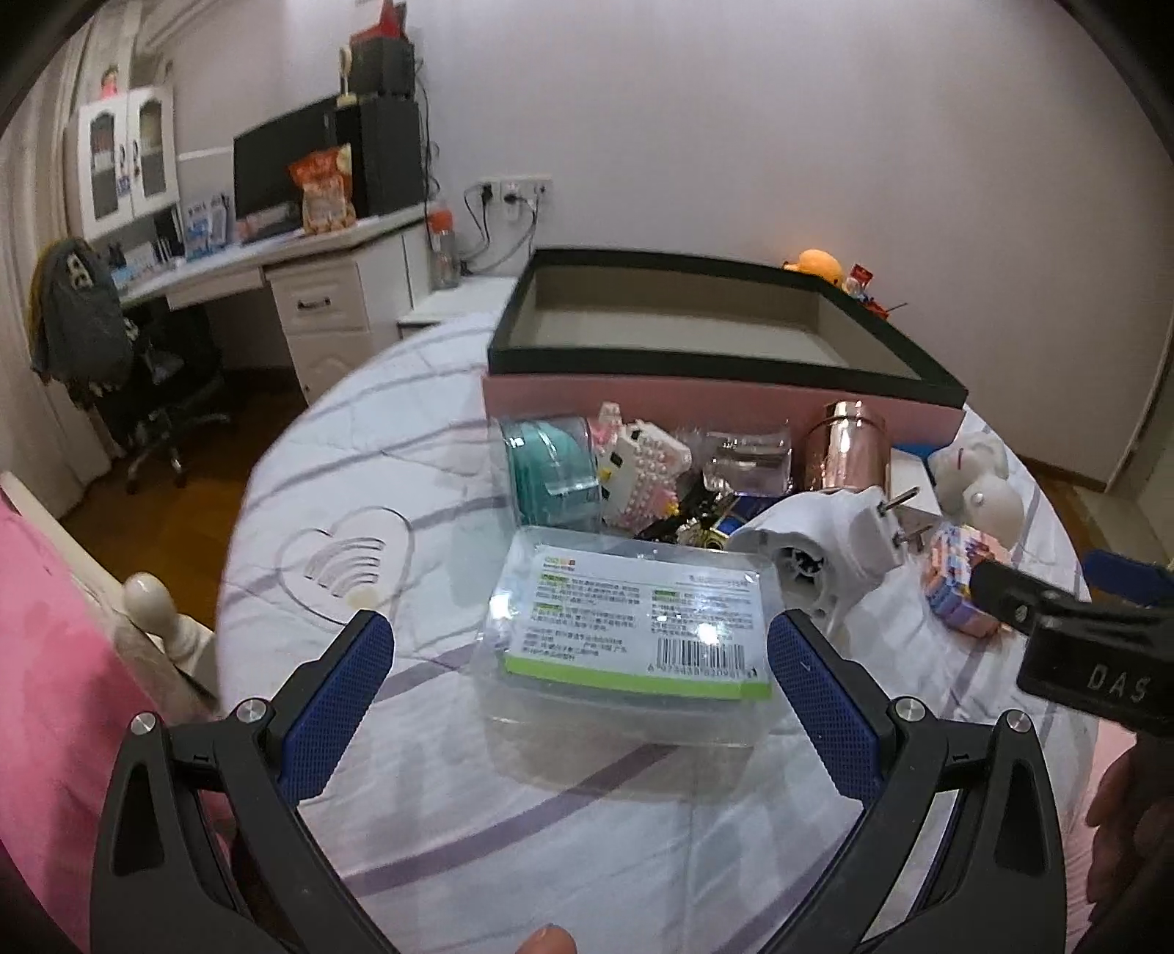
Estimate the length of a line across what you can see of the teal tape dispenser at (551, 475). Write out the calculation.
True span ≈ 3.3 cm
Edge pixels: (509, 482), (597, 469)
Apparent span = √((597 - 509)² + (482 - 469)²) = 89 px
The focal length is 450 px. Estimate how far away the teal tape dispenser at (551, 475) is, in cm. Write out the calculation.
Depth = focal length × true span / apparent span = 450 × 3.3 / 89 = 16.7 cm
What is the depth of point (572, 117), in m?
1.031
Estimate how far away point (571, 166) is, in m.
1.140
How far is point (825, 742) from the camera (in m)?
0.070
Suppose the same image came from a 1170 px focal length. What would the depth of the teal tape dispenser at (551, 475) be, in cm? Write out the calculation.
Depth = focal length × true span / apparent span = 1170 × 3.3 / 89 = 43.4 cm
